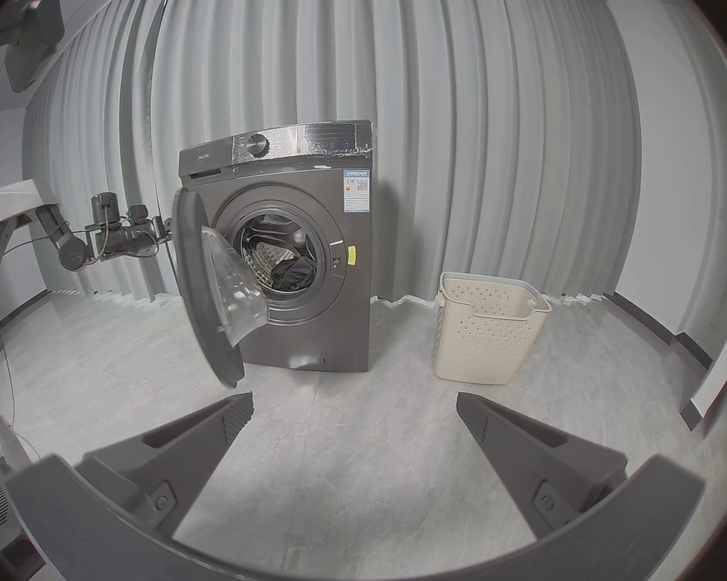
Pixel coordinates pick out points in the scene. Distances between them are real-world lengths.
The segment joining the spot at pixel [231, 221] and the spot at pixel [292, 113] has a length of 30.0 inches.
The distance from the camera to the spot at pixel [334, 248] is 24.5 inches.
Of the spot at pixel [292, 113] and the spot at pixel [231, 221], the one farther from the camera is the spot at pixel [292, 113].
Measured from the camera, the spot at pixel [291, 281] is 30.9 inches away.
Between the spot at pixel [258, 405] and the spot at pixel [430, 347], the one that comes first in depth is the spot at pixel [258, 405].
